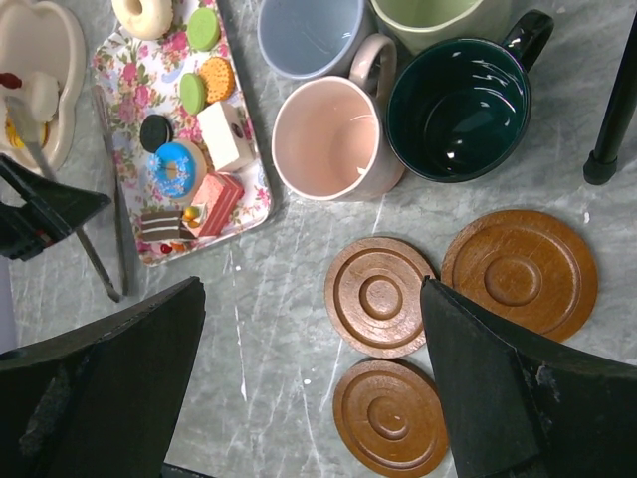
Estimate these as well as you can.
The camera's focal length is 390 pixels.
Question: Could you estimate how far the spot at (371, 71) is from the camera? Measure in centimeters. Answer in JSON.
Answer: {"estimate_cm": 27.9}

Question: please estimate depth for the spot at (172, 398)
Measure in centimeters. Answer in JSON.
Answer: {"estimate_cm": 11.7}

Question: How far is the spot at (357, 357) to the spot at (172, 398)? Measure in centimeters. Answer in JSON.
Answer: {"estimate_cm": 27.7}

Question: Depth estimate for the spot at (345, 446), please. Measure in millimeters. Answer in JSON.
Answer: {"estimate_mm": 386}

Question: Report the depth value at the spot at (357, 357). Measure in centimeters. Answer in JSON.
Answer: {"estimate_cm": 37.4}

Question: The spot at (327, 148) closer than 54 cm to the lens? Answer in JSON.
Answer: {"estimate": true}

